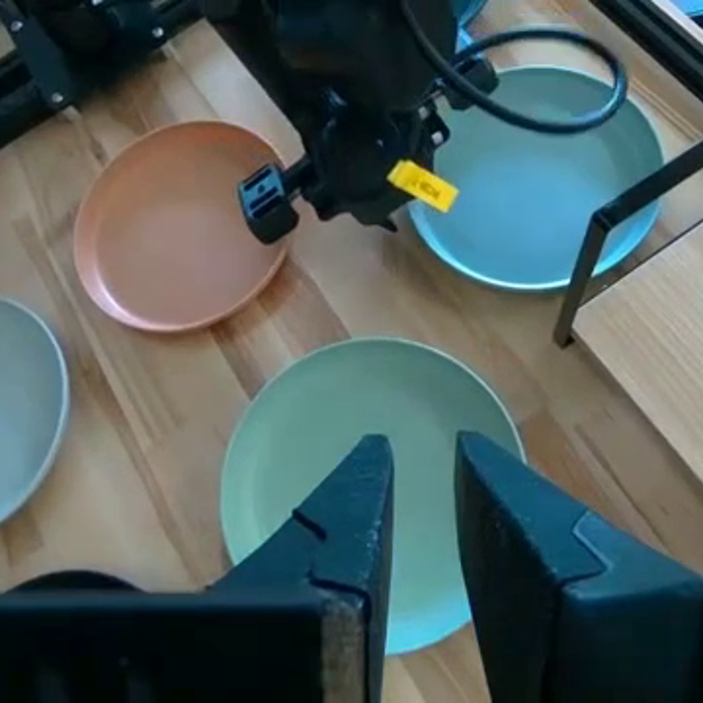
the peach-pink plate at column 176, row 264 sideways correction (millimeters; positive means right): -164
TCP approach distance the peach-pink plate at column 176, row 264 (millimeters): 411
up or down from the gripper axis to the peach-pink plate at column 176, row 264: down
